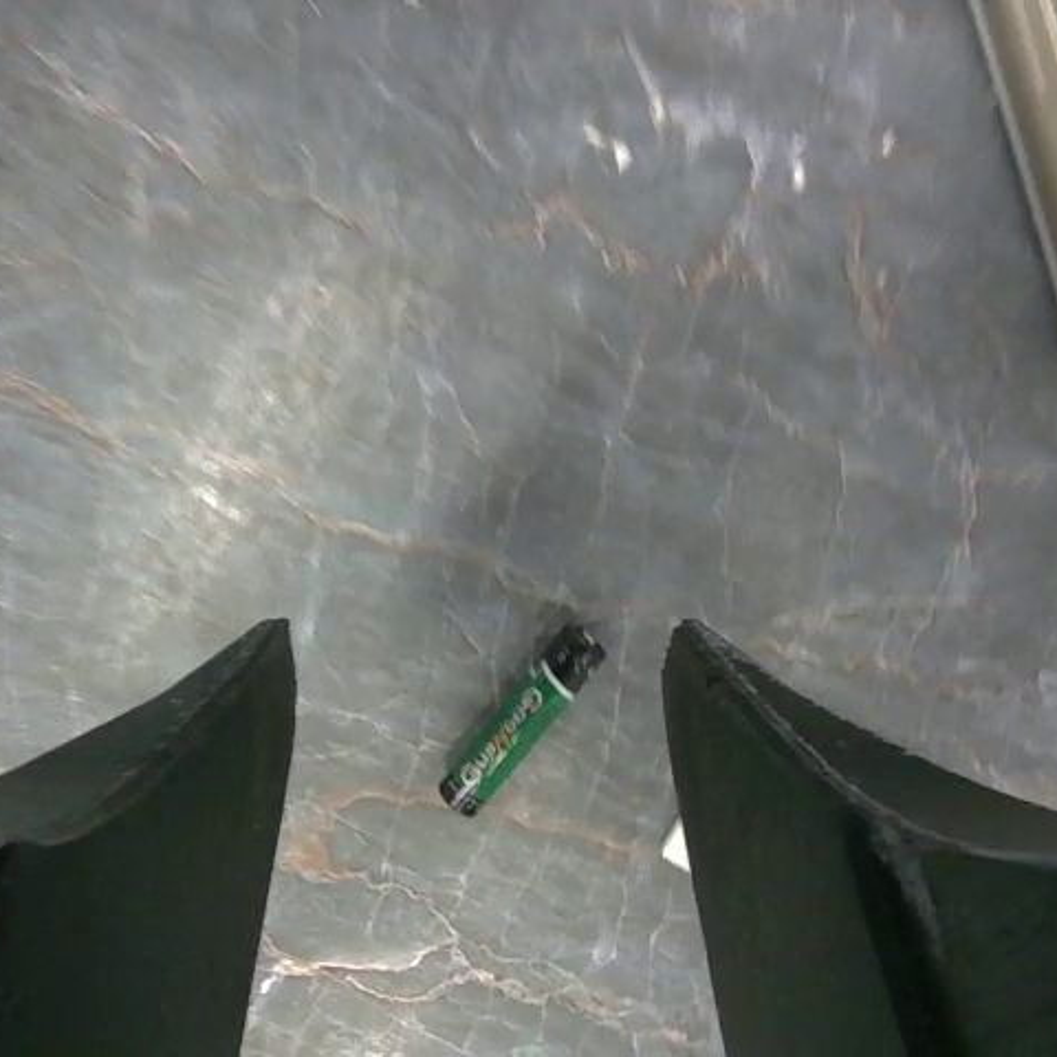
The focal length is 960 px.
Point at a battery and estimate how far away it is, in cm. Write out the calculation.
Position in the image: (538, 699)
Edges: (449, 806), (592, 633)
Apparent span = √((592 − 449)² + (806 − 633)²) = 224 px
Physical span ≈ 4.7 cm
Distance from the camera = focal length × physical span ÷ apparent span = 960 × 4.7 ÷ 224 = 20.1 cm
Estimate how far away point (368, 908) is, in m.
0.202
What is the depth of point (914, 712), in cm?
18.4
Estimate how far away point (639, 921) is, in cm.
19.7
